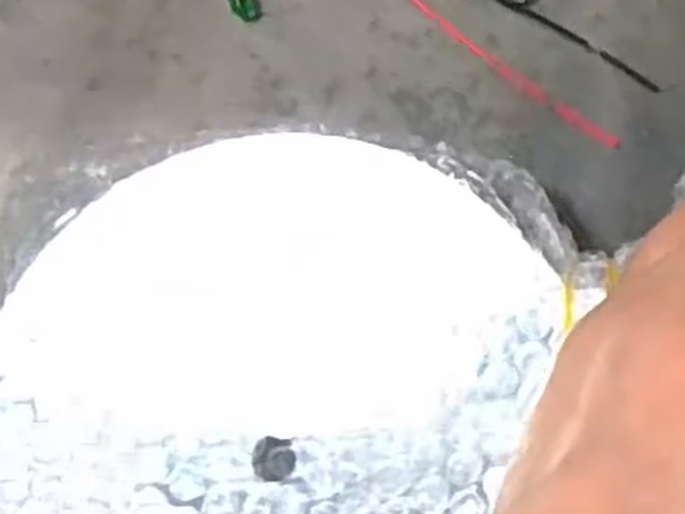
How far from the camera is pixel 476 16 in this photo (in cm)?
21.5

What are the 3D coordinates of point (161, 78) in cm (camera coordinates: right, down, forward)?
(-3.8, -4.0, 22.7)

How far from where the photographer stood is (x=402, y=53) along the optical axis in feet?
0.71

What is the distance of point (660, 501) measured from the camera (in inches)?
4.92

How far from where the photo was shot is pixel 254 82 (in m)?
0.22

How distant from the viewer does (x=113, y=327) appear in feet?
0.67

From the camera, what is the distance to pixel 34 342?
20.5cm

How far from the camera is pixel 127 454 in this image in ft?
0.65

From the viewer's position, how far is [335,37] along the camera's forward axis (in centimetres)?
22.1

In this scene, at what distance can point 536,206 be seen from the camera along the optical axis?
185mm
